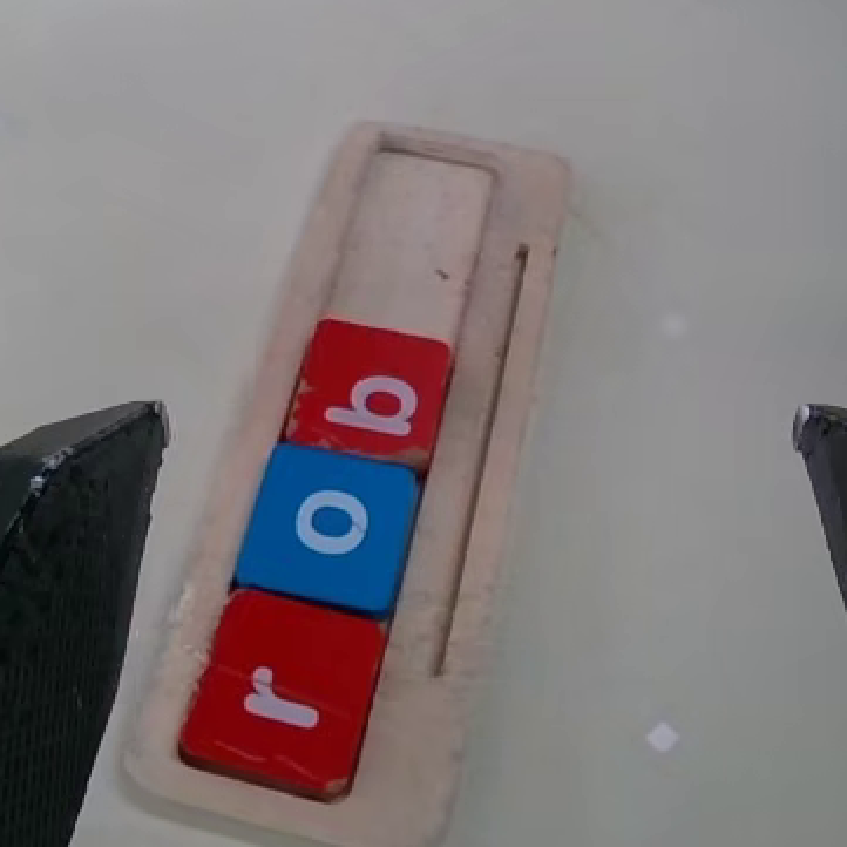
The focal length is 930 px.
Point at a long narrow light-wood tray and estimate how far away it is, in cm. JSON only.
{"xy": [432, 231], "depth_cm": 22.7}
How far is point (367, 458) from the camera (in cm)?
19.1
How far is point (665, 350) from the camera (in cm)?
21.2
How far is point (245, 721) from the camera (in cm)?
16.4
